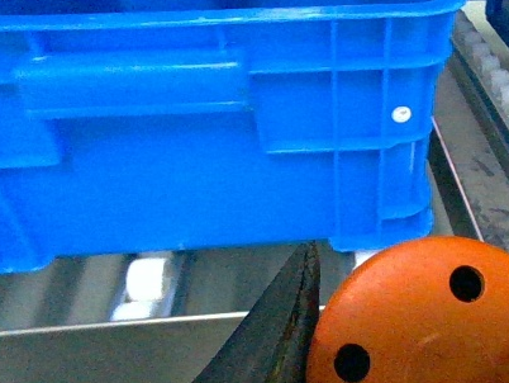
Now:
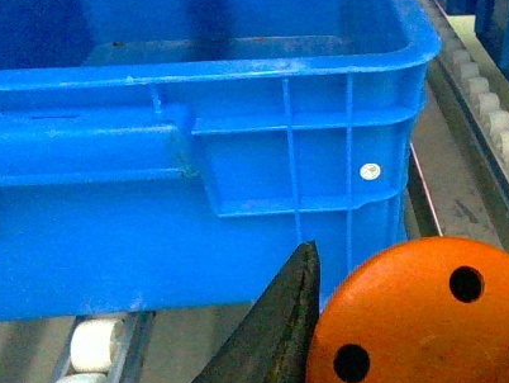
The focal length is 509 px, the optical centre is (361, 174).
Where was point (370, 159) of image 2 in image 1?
[402, 102]
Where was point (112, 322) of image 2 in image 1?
[162, 261]
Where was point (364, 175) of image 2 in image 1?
[395, 118]
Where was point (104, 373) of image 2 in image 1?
[157, 303]
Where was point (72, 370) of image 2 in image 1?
[128, 302]
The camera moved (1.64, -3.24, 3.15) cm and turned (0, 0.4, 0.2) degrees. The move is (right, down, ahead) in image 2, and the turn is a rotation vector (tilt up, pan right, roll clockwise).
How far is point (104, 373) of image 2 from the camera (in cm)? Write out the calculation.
Same point in image 1: (157, 303)
Lens distortion: small
Without the rotation = (157, 303) rotated by (0, -0.4, -0.2) degrees = (153, 304)
Parallax in y = 304 - 373 = -69 px
Pixels from centre = 304 - 174 = 130 px
Depth = (focal length * move down - pixels from centre * move ahead) / parallax = (509 * (-3.24) - 130 * 3.15) / (-69) = (-1649.16 - 409.5) / (-69) = -2058.66 / (-69) = 29.8 cm
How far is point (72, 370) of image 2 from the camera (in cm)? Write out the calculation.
Same point in image 1: (128, 302)
Lens distortion: small
Without the rotation = (128, 302) rotated by (0, -0.4, -0.2) degrees = (124, 303)
Parallax in y = 303 - 370 = -67 px
Pixels from centre = 303 - 174 = 129 px
Depth = (focal length * move down - pixels from centre * move ahead) / parallax = (509 * (-3.24) - 129 * 3.15) / (-67) = (-1649.16 - 406.35) / (-67) = -2055.51 / (-67) = 30.7 cm
